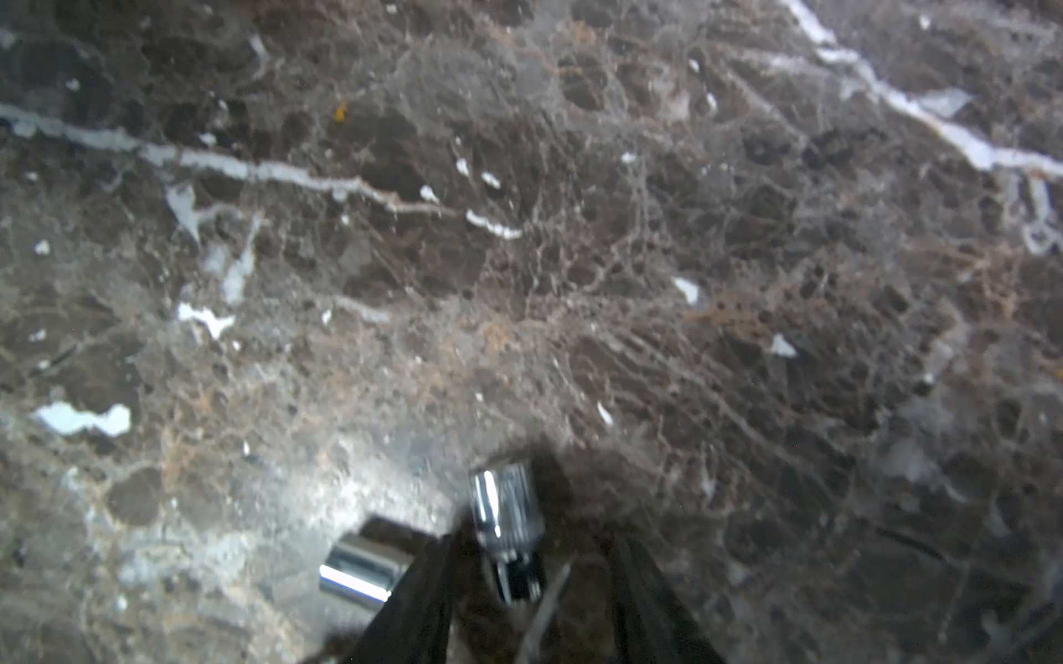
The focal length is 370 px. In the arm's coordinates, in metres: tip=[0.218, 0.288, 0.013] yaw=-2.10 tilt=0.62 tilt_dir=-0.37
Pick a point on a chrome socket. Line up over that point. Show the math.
Chrome socket: pixel (505, 509)
Spot straight below the gripper: (528, 552)
Offset right in the picture ≈ -0.005 m
Offset up in the picture ≈ 0.012 m
Picture right, in the arm's axes = (cos(yaw), sin(yaw)) = (cos(-2.10), sin(-2.10)) = (-0.505, -0.863)
Picture up, in the arm's axes = (-sin(yaw), cos(yaw)) = (0.863, -0.505)
Move = offset right × picture right + offset up × picture up = -0.005 × (-0.505, -0.863) + 0.012 × (0.863, -0.505) = (0.013, -0.002) m
Goal = tip + move = (0.218, 0.288) + (0.013, -0.002) = (0.231, 0.286) m
Length of the move = √(0.013² + (-0.002)²) = 0.013 m
Already lined up (within 0.02 m)? 0.013 < 0.02, so yes
